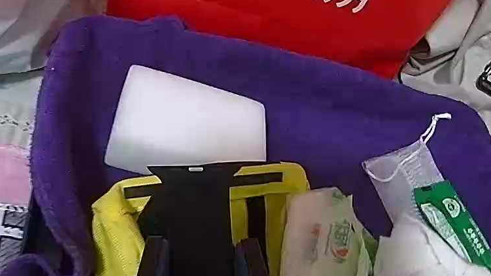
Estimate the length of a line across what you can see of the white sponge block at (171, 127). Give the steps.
True span: about 7.9 cm
Endpoints: (115, 113), (265, 152)
Span in the image = sqrt((265 - 115)^2 + (152 - 113)^2) = 155 px
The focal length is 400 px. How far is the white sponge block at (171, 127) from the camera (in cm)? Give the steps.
Depth = focal length * true span / span in the image = 400 * 7.9 / 155 = 20.4 cm
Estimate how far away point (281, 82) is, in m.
0.263
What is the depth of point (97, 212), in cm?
16.4
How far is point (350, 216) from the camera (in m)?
0.162
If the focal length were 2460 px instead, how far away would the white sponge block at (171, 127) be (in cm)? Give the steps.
Depth = focal length * true span / span in the image = 2460 * 7.9 / 155 = 125.4 cm
